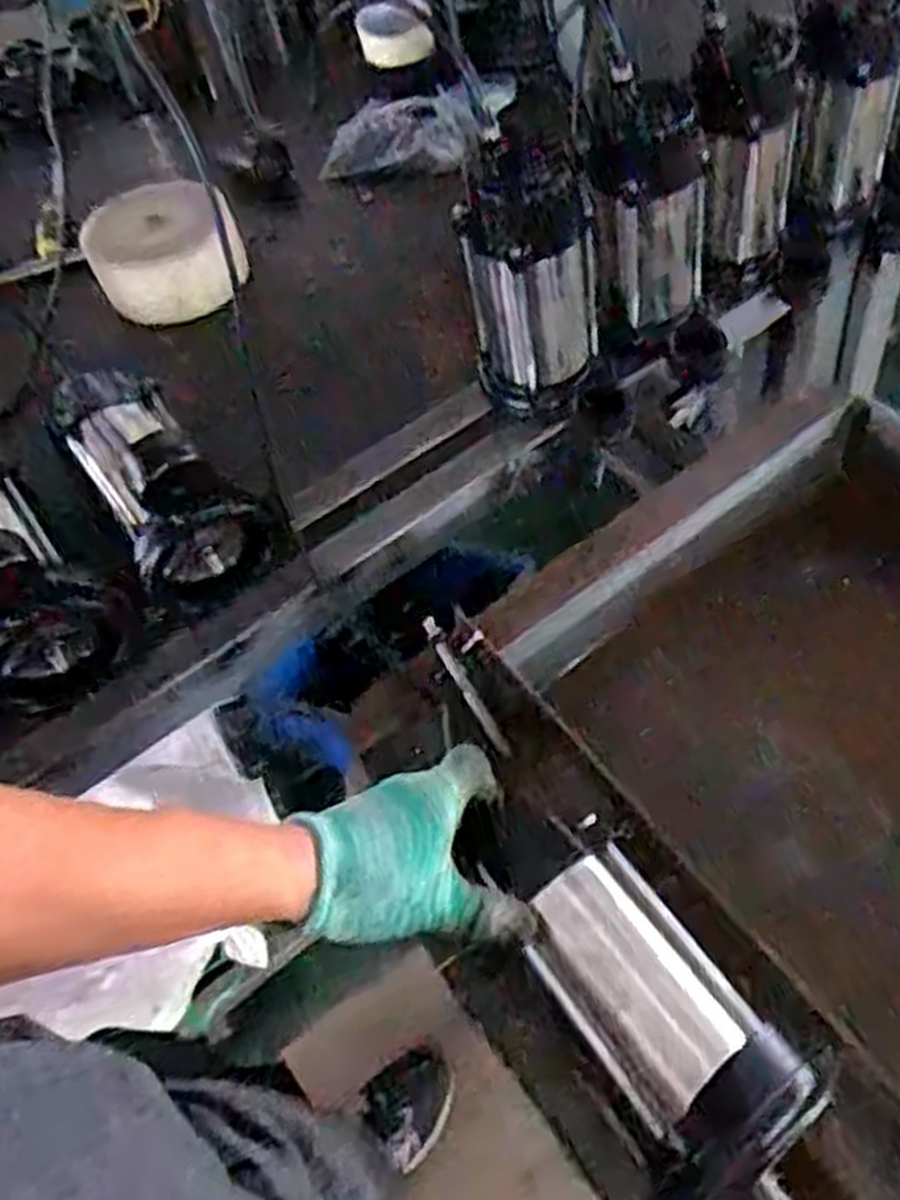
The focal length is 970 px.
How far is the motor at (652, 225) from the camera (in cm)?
87.3
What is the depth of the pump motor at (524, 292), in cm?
86.9
